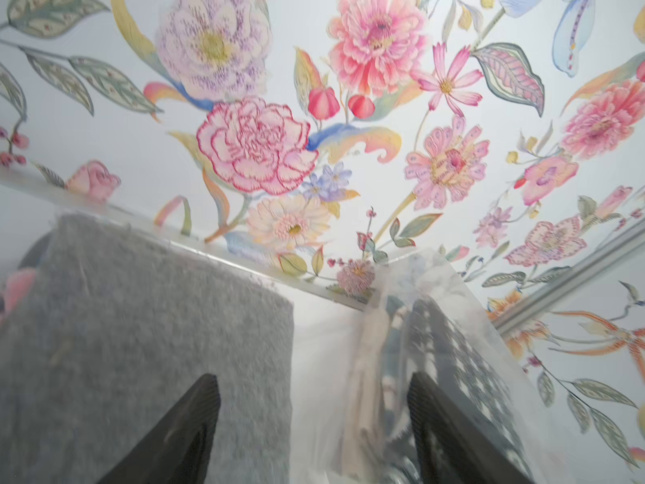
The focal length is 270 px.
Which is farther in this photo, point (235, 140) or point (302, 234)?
point (302, 234)

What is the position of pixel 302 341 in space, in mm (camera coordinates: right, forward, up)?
(-30, 399, -135)

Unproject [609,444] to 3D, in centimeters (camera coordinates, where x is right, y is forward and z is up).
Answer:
(56.2, 55.3, -37.1)

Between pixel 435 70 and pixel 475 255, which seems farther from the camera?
pixel 475 255

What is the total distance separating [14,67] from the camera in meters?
0.27

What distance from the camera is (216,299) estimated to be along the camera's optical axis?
23.1cm

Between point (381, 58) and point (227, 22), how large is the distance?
0.18 m

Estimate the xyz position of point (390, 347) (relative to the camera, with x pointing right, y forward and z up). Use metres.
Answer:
(0.103, 0.421, -0.151)

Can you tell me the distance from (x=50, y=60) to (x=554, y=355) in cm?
101.4

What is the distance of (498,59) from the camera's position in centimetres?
35.9

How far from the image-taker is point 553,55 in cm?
36.8

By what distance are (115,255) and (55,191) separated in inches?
9.44

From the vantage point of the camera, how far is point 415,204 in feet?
1.60

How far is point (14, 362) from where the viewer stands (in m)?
0.12

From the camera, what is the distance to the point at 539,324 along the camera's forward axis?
2.309ft

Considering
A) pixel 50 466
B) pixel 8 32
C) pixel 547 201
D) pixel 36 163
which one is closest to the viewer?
pixel 50 466

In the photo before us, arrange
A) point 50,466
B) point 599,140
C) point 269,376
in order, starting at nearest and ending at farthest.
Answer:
point 50,466
point 269,376
point 599,140

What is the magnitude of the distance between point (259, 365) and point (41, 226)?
0.27m

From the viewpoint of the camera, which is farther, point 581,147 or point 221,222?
point 581,147

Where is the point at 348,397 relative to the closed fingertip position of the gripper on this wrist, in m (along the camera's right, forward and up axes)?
(0.036, 0.272, -0.146)

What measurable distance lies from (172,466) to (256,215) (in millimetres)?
378

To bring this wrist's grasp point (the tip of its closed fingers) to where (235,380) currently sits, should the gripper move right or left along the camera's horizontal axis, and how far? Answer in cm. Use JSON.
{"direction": "left", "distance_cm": 6.3}

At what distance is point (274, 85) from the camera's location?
32.8 cm

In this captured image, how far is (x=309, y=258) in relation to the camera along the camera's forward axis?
50.5 cm

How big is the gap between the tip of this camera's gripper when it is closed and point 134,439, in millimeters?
117

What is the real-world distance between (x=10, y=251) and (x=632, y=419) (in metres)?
0.98

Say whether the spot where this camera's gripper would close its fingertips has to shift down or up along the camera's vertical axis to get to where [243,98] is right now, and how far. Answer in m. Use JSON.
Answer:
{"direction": "up", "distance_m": 0.214}
